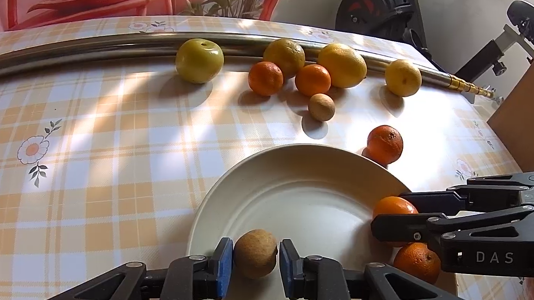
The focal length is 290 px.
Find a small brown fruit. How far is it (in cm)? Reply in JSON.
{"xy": [256, 247], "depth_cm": 14.2}
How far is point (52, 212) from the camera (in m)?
0.159
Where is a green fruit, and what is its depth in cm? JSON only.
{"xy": [199, 61], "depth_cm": 24.4}
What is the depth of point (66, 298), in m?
0.064
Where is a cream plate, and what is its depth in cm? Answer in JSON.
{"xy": [313, 195], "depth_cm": 21.2}
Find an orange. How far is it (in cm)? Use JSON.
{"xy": [313, 78], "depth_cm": 28.1}
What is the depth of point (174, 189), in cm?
19.5
